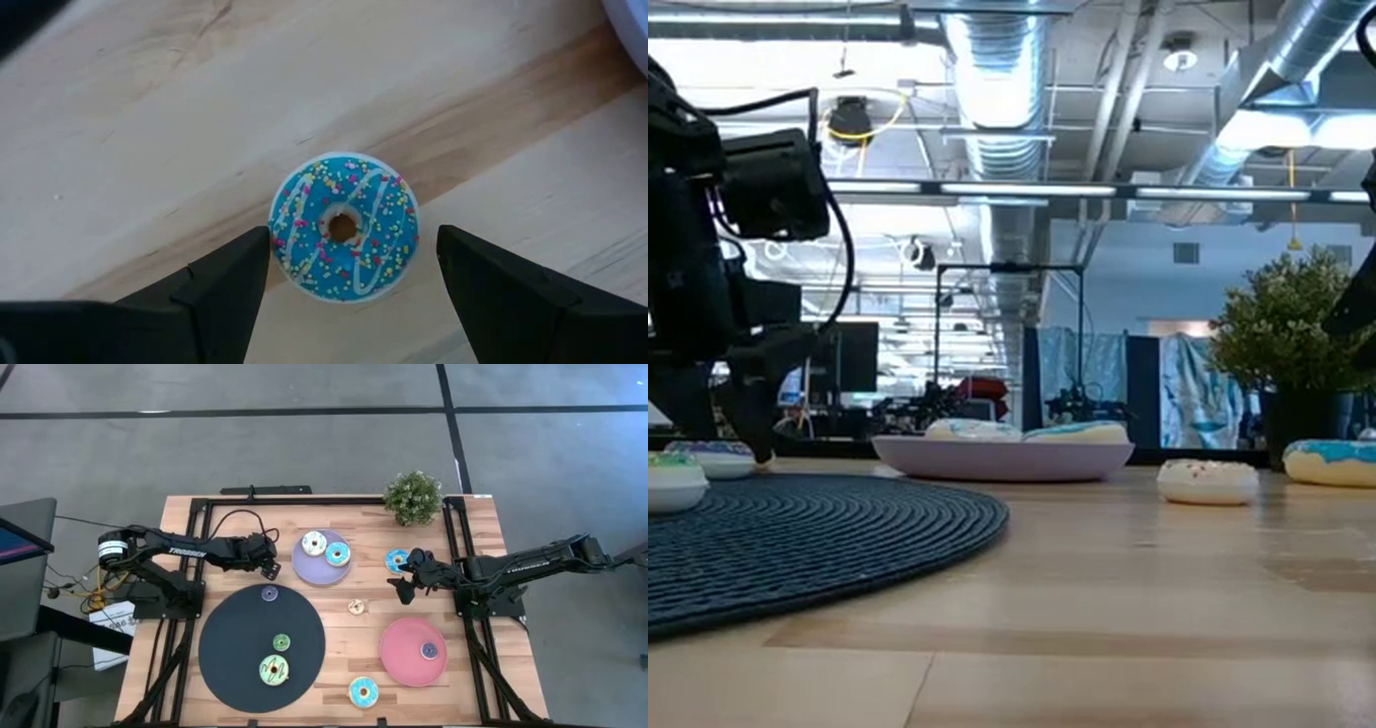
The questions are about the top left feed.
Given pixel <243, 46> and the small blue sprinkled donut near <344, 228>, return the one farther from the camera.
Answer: pixel <243, 46>
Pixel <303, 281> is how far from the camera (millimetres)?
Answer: 102
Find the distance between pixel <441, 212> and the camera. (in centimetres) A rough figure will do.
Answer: 12
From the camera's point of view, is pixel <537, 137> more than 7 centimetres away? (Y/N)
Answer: Y
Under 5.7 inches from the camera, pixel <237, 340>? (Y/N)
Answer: Y
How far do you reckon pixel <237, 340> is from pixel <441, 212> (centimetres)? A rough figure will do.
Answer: 8
